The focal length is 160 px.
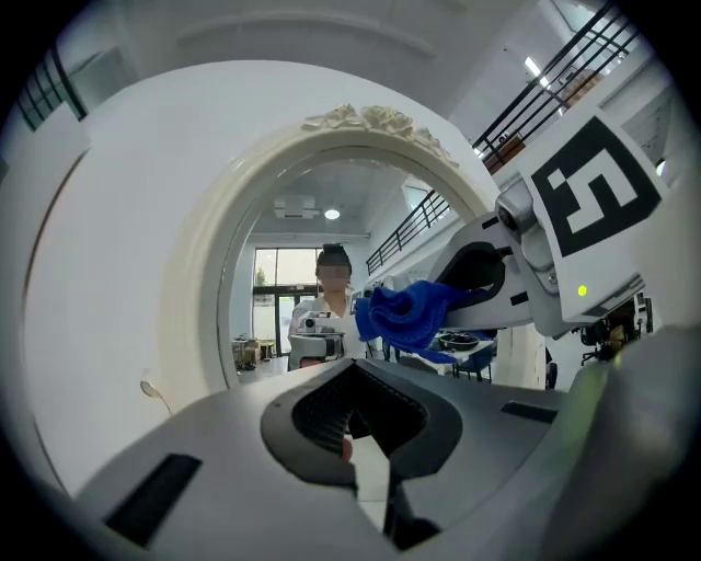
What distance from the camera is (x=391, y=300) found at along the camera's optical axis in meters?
0.129

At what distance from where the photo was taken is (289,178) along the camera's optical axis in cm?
20.7

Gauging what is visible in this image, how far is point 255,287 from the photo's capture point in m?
5.638

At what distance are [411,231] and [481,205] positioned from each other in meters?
4.417

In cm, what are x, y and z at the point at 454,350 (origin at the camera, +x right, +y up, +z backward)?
(118.0, -83.1, -164.8)

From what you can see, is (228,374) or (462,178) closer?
(228,374)

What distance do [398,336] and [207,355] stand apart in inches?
6.37

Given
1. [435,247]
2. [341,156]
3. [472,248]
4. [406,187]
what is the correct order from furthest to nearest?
[406,187] > [435,247] > [341,156] > [472,248]

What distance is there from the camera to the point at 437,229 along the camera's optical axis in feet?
9.692

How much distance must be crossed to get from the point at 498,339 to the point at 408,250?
13.500 feet

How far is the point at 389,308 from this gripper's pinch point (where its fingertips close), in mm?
42

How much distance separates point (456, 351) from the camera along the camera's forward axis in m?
1.616

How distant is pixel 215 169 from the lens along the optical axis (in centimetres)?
14.1

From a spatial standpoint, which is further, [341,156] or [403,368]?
[341,156]

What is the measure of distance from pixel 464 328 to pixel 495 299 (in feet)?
0.108

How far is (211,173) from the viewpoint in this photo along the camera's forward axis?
0.453 ft

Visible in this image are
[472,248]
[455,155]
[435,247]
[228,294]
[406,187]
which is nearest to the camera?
[472,248]

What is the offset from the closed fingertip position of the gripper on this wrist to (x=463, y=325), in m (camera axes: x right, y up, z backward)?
(0.082, 0.015, -0.006)

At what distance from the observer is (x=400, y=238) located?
4.792 metres

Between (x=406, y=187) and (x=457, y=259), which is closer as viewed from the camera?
(x=457, y=259)

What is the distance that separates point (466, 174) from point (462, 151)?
284mm

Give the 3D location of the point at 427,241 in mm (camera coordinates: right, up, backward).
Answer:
(1656, 810, -3385)

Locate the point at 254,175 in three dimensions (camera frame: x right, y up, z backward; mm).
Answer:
(-109, 115, -152)

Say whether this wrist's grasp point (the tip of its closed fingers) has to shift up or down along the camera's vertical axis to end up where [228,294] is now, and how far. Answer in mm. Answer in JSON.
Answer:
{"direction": "up", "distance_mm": 37}

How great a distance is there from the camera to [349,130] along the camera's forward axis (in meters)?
0.212

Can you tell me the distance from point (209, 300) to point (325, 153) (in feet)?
0.853

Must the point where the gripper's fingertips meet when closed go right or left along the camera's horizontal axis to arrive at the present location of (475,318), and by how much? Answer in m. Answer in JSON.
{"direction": "right", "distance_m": 0.087}
